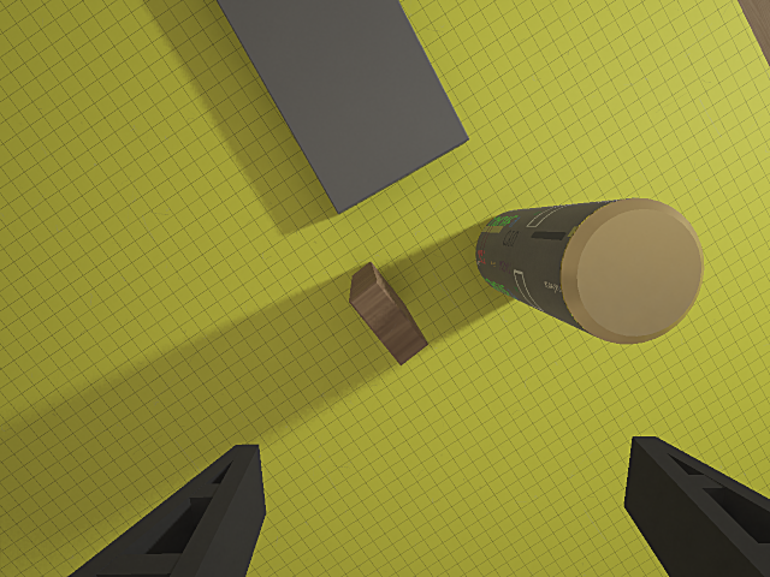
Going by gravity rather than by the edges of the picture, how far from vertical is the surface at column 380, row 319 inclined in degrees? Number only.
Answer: 90
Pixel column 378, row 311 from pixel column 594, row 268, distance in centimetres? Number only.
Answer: 8.3
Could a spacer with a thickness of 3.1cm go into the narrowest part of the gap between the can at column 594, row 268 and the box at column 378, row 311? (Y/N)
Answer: Y
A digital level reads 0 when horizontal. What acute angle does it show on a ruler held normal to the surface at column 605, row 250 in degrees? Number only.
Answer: 90
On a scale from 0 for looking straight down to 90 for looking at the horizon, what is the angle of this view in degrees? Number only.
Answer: 8
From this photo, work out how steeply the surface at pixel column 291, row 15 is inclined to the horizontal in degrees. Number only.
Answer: 0
